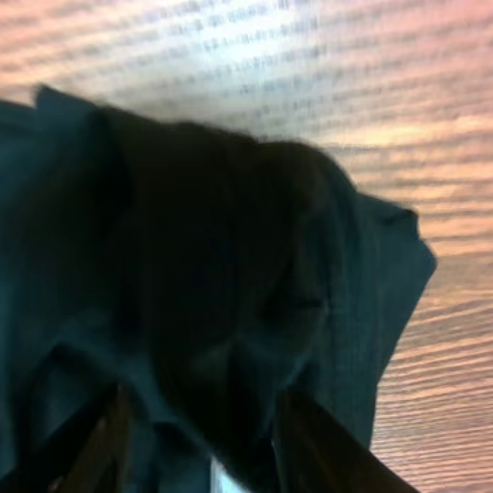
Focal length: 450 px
From the tips of the fingers, how far is it to the grey garment near (65, 247)?
a. 3.3 inches b. 1.7 inches c. 6.4 inches
a
